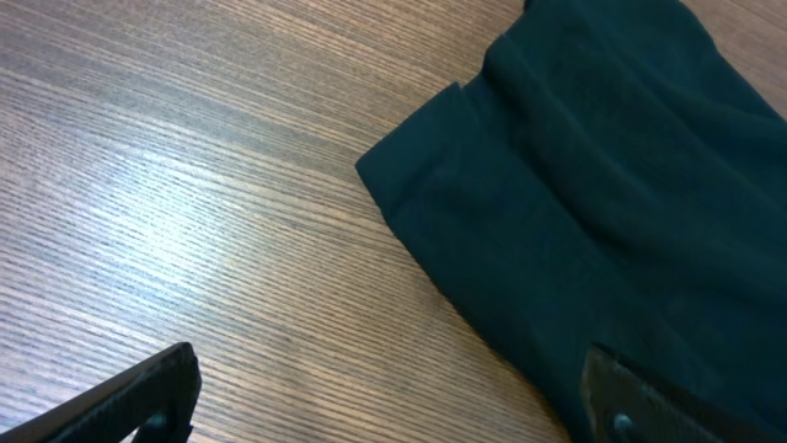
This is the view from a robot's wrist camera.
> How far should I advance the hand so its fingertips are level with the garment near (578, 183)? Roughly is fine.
About 12cm
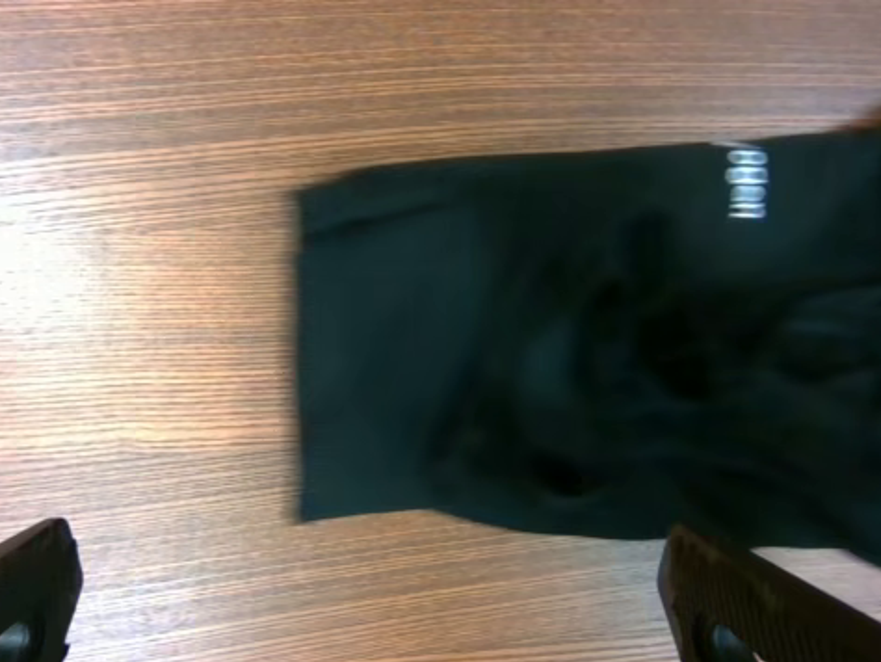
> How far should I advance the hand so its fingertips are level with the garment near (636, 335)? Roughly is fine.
About 20cm
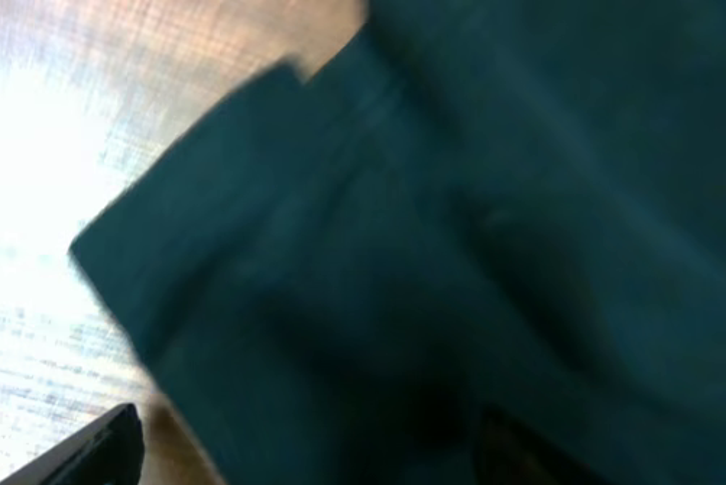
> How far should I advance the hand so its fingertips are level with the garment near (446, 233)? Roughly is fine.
About 3cm
